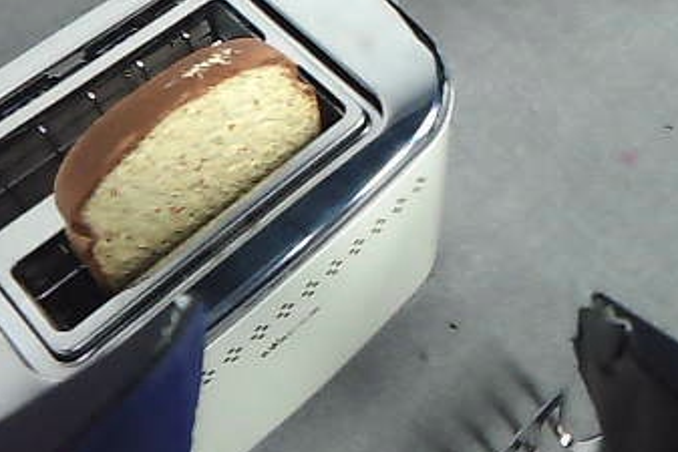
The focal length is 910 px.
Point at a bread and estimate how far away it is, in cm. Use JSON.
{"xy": [212, 123], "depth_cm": 33.8}
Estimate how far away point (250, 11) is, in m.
0.407
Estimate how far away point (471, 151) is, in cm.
58.1
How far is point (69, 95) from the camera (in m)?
0.391
